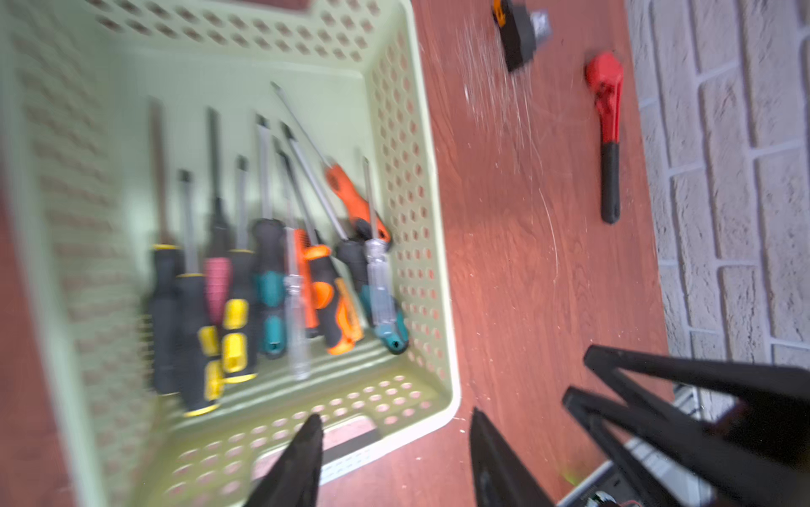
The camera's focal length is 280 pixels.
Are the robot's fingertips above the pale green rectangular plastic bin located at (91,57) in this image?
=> No.
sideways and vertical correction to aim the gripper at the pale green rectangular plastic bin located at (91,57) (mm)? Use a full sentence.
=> For a straight-on approach to the pale green rectangular plastic bin, shift the end effector 201 mm to the left and 114 mm up.
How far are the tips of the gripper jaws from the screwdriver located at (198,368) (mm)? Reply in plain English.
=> Straight-line range from the fingertips to the screwdriver located at (198,368): 154 mm.
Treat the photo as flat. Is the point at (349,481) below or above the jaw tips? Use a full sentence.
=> The point at (349,481) appears below the jaw tips in the photo.
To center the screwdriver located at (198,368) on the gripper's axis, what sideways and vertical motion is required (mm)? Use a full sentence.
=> Aligning the claw with the screwdriver located at (198,368) in the gripper's own frame takes 128 mm to the left and 51 mm down.
